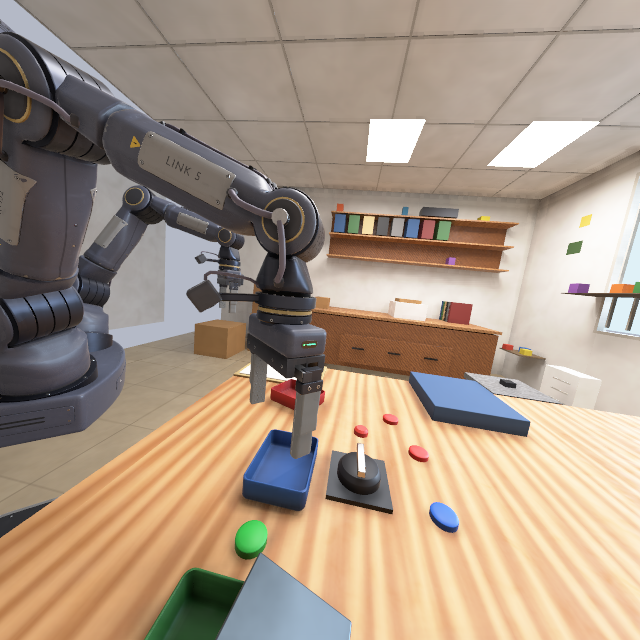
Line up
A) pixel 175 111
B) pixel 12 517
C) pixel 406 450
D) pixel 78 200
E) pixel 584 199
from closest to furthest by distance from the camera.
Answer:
1. pixel 78 200
2. pixel 406 450
3. pixel 12 517
4. pixel 175 111
5. pixel 584 199

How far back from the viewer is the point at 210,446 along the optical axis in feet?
1.48

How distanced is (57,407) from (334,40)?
93.07 inches

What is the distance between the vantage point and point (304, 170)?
327.0cm

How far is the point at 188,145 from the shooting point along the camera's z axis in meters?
0.24

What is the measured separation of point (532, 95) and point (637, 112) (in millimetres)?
874

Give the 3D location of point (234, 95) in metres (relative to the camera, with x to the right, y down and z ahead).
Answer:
(-0.772, -2.027, 2.070)

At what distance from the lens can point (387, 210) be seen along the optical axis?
3675mm

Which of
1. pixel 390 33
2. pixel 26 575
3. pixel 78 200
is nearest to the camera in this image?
pixel 26 575

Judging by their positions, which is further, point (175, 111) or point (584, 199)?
point (584, 199)

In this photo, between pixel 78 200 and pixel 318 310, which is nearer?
pixel 78 200

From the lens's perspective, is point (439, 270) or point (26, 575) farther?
point (439, 270)

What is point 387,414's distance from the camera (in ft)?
2.04

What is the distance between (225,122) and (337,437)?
10.588 ft

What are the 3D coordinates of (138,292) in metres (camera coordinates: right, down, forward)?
(-3.387, -0.513, 4.280)

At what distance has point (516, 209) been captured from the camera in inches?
134.51

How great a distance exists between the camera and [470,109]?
1944 mm

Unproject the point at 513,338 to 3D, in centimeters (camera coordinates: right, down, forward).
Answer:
(299.2, 28.6, 354.5)

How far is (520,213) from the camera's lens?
3415mm

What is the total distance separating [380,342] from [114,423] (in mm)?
2672

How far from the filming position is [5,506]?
3.231 feet

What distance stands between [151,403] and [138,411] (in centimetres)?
12.4

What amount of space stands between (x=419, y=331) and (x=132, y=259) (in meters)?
4.92
